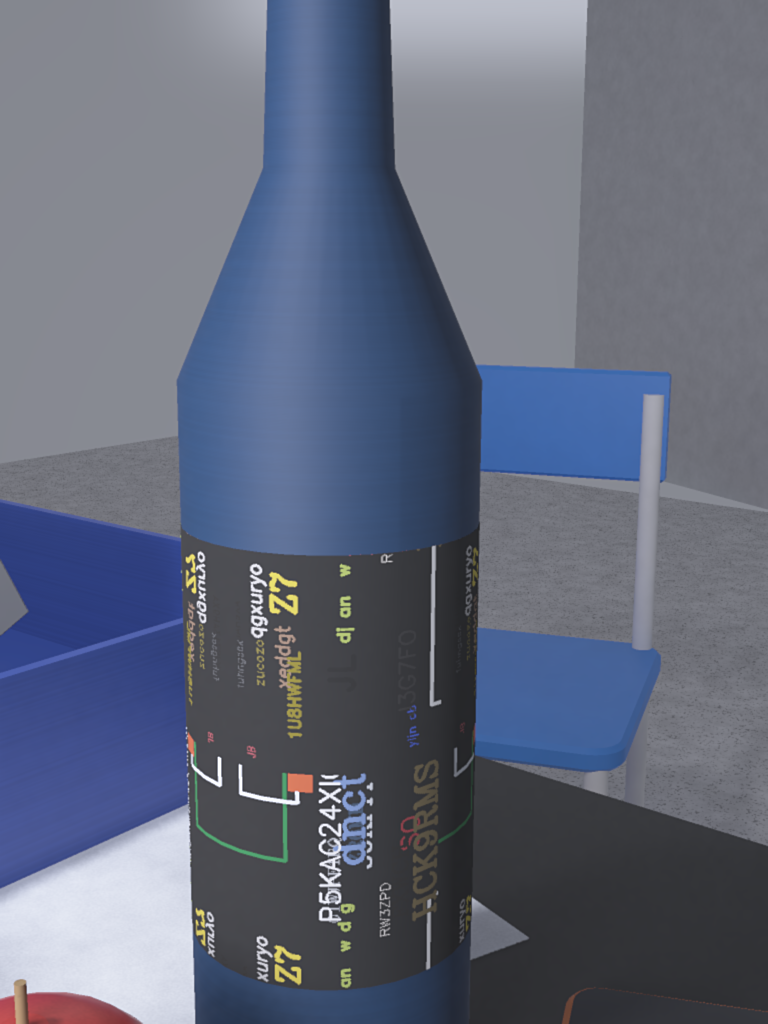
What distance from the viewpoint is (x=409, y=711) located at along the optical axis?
31.3 centimetres

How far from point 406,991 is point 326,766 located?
0.216 feet

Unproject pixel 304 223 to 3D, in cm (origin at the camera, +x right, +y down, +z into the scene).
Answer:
(-1.8, -6.6, 29.9)

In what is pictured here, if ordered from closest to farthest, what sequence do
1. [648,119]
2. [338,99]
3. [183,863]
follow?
[338,99] < [183,863] < [648,119]

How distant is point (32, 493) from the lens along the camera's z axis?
5.212m

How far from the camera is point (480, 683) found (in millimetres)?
1710

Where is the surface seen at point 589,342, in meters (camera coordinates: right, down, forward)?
(0.926, -0.764, 5.908)

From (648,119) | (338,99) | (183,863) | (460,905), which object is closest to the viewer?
(338,99)

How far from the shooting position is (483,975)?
0.401 m

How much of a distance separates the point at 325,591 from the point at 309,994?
103 millimetres

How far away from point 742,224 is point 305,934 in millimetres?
4985

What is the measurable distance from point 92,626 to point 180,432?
39.0 cm

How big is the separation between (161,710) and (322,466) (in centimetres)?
23.4

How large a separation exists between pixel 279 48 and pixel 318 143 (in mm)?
24

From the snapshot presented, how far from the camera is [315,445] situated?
0.293 m

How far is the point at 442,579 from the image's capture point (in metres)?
0.312

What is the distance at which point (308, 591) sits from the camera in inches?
11.83

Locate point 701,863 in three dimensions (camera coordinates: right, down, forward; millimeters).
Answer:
(114, 127, 473)

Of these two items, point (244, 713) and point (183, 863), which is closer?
point (244, 713)

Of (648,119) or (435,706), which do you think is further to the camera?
(648,119)

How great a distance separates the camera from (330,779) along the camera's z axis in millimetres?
310

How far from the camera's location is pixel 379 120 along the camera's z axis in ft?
1.003

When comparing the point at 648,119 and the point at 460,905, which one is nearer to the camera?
the point at 460,905
